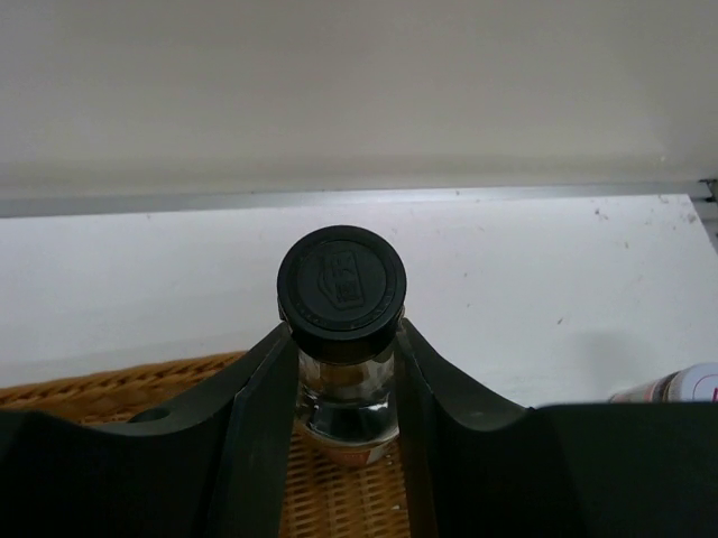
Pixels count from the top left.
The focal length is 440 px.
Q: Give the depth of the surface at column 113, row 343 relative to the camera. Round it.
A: 15 inches.
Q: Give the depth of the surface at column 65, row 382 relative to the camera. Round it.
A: 12 inches.
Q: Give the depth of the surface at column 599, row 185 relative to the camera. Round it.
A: 19 inches.
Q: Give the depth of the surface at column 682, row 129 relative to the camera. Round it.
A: 17 inches.
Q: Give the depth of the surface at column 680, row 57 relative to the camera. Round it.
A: 14 inches.
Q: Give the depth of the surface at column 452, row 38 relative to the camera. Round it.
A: 13 inches.
